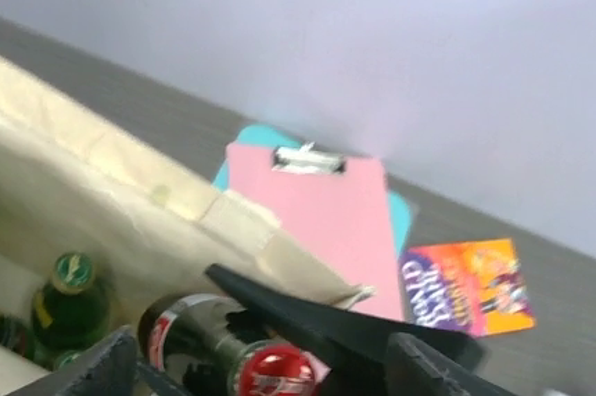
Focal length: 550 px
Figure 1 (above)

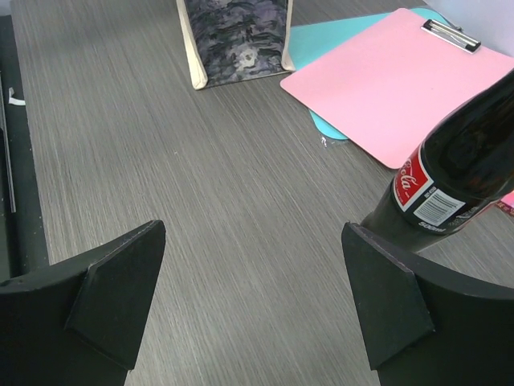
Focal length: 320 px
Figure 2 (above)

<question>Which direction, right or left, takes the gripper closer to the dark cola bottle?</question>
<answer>Right</answer>
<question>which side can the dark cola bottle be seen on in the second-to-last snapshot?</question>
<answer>Left</answer>
